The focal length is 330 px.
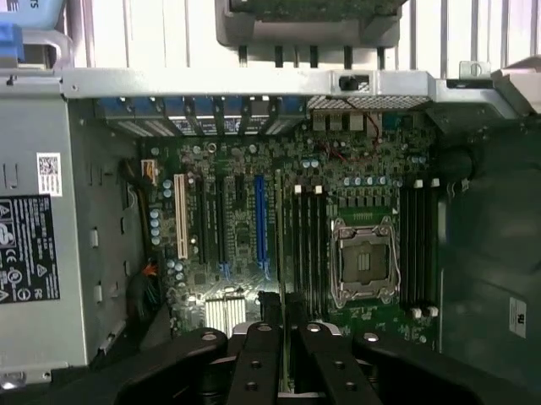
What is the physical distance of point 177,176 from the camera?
0.334m

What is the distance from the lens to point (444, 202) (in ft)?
1.244

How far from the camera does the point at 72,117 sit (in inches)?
7.84

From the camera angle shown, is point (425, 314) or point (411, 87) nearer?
point (411, 87)

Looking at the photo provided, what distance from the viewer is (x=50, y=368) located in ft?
0.667

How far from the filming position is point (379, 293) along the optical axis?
38.0 cm

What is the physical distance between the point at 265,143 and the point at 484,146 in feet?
0.698

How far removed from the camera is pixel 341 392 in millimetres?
72

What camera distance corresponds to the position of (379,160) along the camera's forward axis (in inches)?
14.72

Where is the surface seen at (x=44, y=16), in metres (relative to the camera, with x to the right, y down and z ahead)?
(-0.204, -0.172, 0.297)

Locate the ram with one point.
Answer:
(279, 279)

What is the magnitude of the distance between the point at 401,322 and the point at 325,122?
250 millimetres

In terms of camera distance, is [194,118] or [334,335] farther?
[194,118]

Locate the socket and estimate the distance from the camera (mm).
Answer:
(363, 262), 377 mm

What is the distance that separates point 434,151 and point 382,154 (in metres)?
0.063

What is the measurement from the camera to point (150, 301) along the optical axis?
1.056ft

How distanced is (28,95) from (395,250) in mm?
361

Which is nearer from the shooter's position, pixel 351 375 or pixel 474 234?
pixel 351 375

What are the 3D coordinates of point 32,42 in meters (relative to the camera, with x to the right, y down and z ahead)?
(-0.157, -0.108, 0.217)
